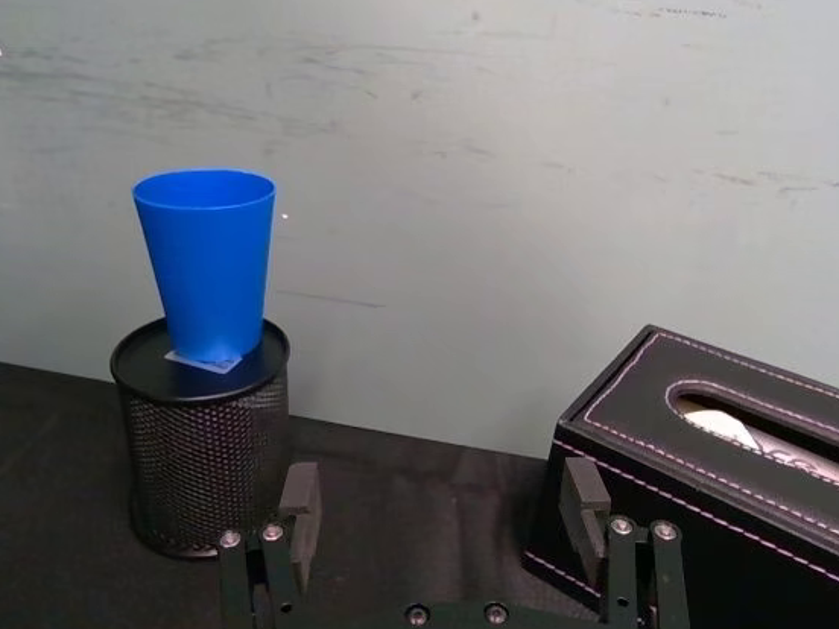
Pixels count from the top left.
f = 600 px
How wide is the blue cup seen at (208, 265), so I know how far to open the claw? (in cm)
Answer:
5.0 cm
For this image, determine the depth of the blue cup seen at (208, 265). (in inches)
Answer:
10.2 in
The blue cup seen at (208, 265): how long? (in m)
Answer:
0.094 m
